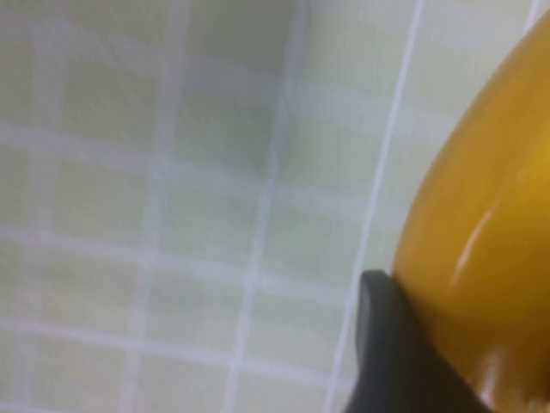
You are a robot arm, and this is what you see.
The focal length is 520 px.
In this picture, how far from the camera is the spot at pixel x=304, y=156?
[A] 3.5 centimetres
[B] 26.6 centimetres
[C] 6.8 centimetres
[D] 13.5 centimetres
B
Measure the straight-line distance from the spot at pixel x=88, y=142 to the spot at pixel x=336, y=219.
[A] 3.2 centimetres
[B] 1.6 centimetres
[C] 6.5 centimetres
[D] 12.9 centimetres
D
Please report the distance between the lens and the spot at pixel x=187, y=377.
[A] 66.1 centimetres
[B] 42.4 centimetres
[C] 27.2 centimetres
C
